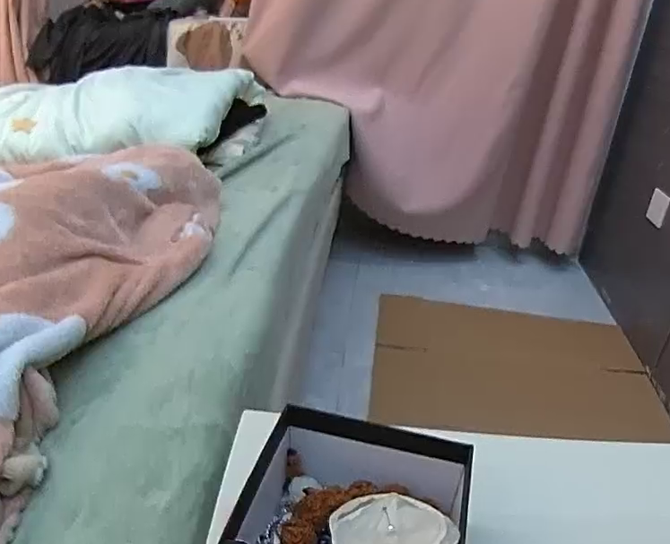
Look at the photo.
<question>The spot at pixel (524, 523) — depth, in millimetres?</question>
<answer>284 mm</answer>
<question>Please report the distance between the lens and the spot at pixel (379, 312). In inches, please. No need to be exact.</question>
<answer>53 in</answer>
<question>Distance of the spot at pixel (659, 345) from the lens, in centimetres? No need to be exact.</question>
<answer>112 cm</answer>
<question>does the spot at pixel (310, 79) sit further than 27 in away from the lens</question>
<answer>yes</answer>
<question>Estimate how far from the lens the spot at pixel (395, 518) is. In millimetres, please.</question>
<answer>238 mm</answer>
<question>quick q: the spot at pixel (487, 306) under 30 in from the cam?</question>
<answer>no</answer>
